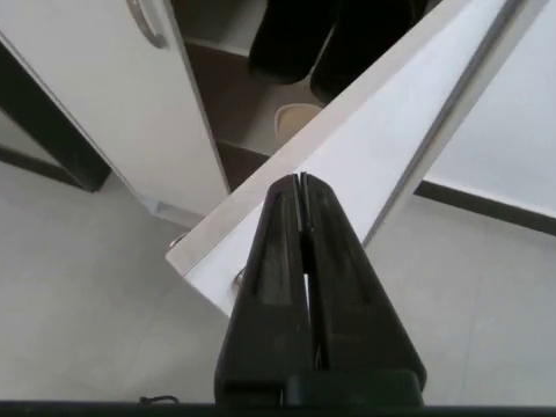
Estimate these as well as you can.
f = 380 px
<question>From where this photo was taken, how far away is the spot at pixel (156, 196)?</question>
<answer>91.7cm</answer>
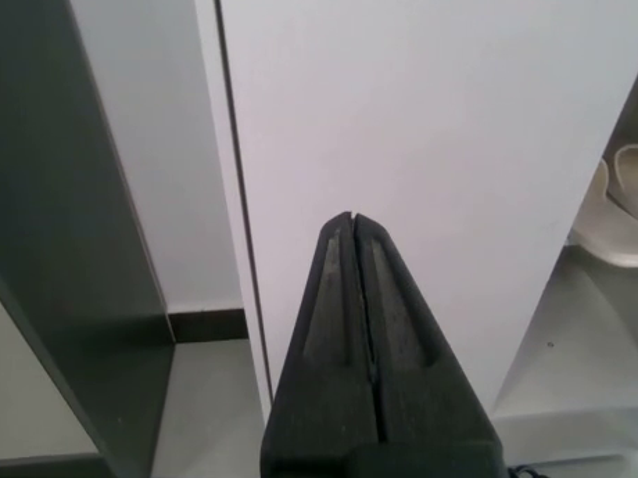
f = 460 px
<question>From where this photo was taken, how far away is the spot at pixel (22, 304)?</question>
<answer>33.8cm</answer>
